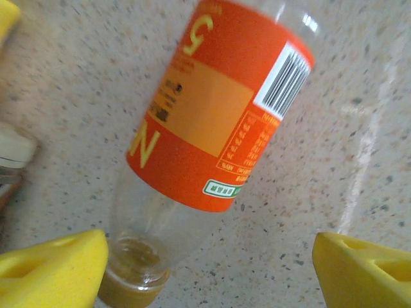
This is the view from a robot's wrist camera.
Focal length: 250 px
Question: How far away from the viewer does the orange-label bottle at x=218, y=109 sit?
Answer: 9.1cm

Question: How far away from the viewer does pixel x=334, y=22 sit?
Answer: 13.8cm

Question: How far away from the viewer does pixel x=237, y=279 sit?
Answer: 15.6cm

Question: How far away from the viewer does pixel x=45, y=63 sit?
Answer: 16.6cm

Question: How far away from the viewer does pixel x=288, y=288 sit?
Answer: 15.2cm

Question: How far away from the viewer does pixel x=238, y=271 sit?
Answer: 15.6cm

